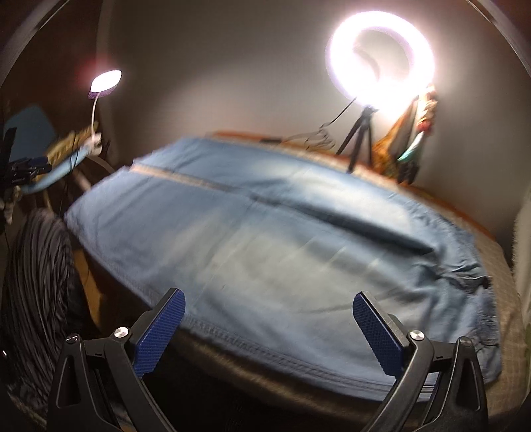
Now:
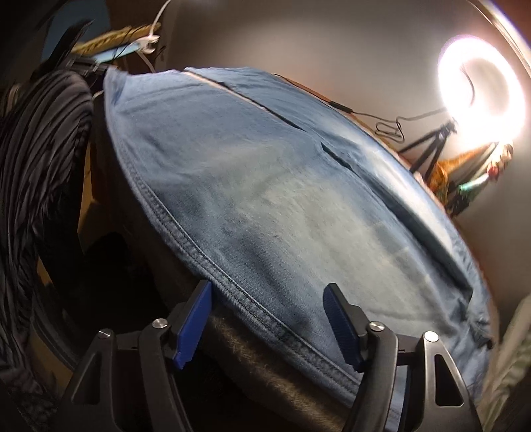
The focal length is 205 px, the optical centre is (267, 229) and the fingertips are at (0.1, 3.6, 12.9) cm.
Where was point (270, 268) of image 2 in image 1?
[223, 307]
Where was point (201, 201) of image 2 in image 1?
[174, 281]
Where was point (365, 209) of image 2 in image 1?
[295, 235]
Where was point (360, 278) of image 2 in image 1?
[297, 291]
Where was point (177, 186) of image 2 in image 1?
[157, 276]
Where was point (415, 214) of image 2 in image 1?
[346, 215]
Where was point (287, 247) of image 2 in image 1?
[232, 290]
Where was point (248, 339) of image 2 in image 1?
[222, 354]
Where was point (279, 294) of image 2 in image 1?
[232, 321]
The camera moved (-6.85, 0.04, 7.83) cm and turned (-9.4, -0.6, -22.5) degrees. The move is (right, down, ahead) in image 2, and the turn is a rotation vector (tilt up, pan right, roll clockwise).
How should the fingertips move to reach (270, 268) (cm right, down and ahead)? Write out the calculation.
Match in image 1: (223, 307)
Lens distortion: too large to triangulate
Estimated depth ~ 14.0 cm
Right of the camera = (x - centre x) * depth / focal length = (270 - 267) * 14.0 / 205 = 0.2 cm
Down from the camera = (y - centre y) * depth / focal length = (268 - 229) * 14.0 / 205 = 2.7 cm
From the fingertips = (right, down, depth) - fingertips = (0.2, 2.7, 14.0) - (0.1, 3.6, 12.9) = (0.1, -0.9, 1.1) cm
Between the fingers? maybe
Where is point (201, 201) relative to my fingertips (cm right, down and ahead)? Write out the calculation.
Match in image 1: (174, 281)
Lens distortion: too large to triangulate
Estimated depth ~ 15.4 cm
Right of the camera ~ -5.1 cm
Down from the camera ~ -2.2 cm
From the fingertips = (right, down, depth) - fingertips = (-5.1, -2.2, 15.4) - (0.1, 3.6, 12.9) = (-5.2, -5.8, 2.5) cm
Between the fingers? no
